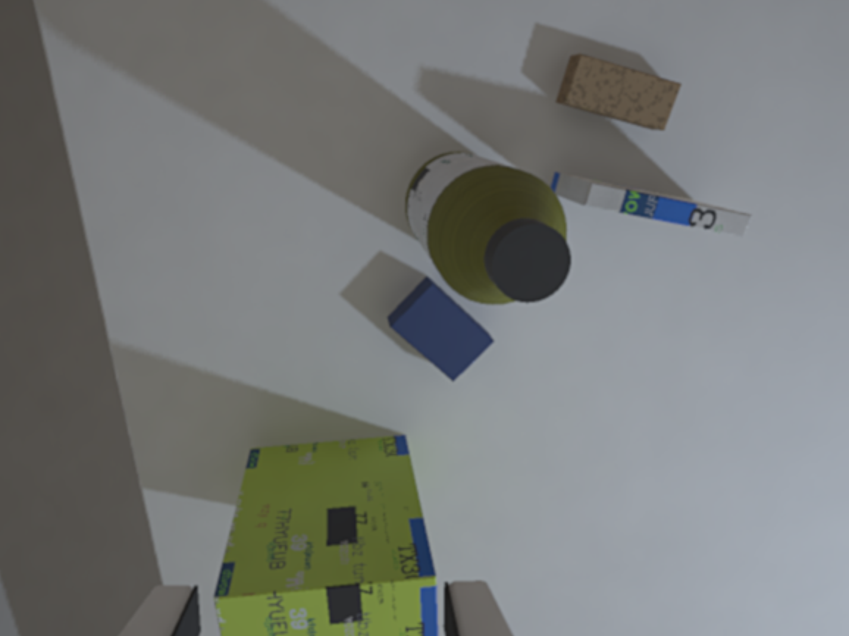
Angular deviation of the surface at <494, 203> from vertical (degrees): 28
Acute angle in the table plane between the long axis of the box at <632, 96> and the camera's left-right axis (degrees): 15
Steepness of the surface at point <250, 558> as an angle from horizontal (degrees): 90
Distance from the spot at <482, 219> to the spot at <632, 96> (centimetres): 17
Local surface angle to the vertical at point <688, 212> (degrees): 89
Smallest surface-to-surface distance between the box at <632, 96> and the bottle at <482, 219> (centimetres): 5
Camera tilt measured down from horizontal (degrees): 71
